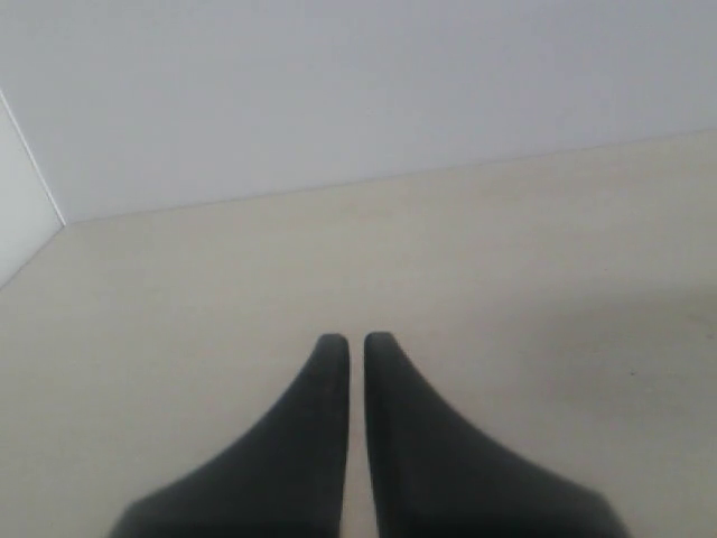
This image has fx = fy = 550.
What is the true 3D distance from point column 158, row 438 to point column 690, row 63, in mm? Roughly 651 millimetres.
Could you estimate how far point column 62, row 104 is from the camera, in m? 0.656 metres, roughly.
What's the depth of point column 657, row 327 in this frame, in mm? The camera is 386 millimetres from point column 657, row 327.
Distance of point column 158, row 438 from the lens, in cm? It's about 37.4 centimetres away.
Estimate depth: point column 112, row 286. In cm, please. Close to 57.7 centimetres.
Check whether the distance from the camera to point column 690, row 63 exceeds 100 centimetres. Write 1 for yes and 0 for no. 0
